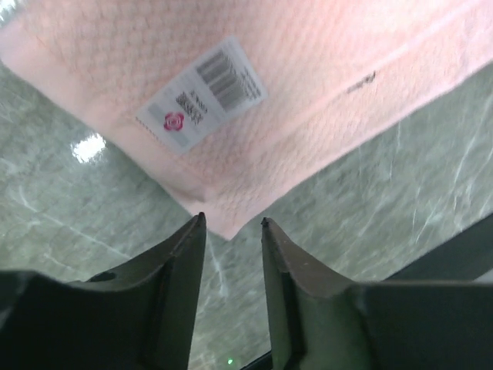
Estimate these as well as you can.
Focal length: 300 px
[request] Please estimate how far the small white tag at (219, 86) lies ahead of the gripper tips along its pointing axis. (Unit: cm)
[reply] 3.9
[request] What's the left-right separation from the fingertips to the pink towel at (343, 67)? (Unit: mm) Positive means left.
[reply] -54
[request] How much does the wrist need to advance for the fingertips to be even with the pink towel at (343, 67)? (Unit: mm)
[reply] 60
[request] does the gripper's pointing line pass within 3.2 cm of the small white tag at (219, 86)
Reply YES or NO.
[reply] NO
